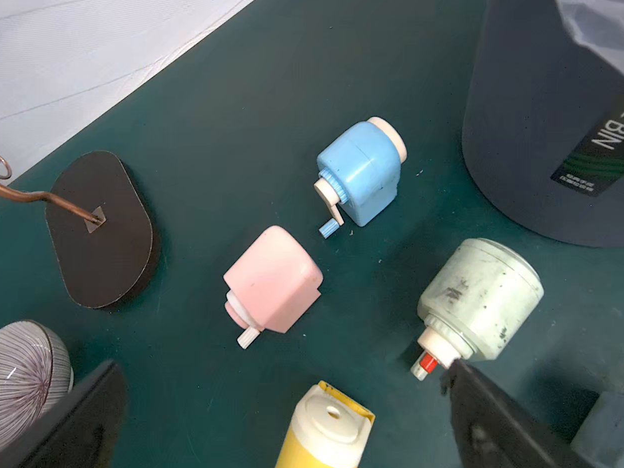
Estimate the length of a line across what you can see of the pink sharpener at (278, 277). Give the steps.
Physical size ~ 7.7 cm
Edges: (236, 323), (304, 250)
Size in the image = sqrt((304 - 236)**2 + (323 - 250)**2) = 100 px
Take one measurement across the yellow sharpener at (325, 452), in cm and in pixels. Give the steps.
Physical size ~ 4.6 cm
Edges: (284, 438), (358, 464)
Size in the image = sqrt((358 - 284)**2 + (464 - 438)**2) = 78 px
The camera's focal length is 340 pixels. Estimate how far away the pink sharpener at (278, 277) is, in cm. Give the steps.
Depth = focal length * physical size / size in the image = 340 * 7.7 / 100 = 26.2 cm
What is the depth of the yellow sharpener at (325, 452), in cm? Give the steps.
Depth = focal length * physical size / size in the image = 340 * 4.6 / 78 = 20.1 cm
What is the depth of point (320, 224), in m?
0.355
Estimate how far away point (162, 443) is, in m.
0.308
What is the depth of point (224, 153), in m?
0.429
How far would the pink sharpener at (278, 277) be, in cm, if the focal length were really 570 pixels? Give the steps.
Depth = focal length * physical size / size in the image = 570 * 7.7 / 100 = 43.9 cm
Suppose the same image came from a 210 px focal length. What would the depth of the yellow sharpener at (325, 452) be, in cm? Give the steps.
Depth = focal length * physical size / size in the image = 210 * 4.6 / 78 = 12.4 cm
